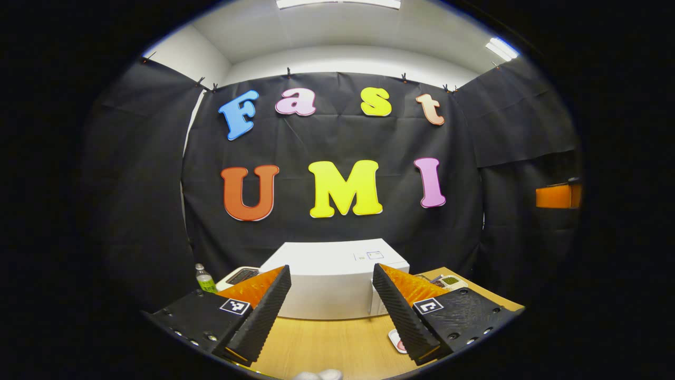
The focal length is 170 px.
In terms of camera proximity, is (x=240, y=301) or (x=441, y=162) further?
(x=441, y=162)

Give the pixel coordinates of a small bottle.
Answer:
(204, 278)

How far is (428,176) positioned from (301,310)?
0.840 metres

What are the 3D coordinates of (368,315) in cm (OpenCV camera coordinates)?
(9.8, 42.4, 37.7)

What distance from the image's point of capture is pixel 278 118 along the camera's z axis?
753 millimetres

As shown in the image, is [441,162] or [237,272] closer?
[237,272]

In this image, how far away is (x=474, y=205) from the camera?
743mm

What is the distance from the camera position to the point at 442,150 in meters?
0.778

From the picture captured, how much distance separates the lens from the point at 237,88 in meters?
0.715

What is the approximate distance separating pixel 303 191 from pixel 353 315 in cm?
59.4

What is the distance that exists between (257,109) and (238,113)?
113mm

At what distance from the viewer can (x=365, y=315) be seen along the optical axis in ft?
1.234

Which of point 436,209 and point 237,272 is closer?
point 237,272

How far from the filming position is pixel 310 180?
75.3cm

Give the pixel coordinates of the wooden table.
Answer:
(327,343)

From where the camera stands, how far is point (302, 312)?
0.361 m

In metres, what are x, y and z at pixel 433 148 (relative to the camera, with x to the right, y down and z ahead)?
(0.529, -0.276, 0.789)

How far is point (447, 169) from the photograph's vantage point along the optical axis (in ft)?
2.528

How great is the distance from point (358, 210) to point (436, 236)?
1.459ft

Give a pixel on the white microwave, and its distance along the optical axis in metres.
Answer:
(332, 274), 0.354 metres
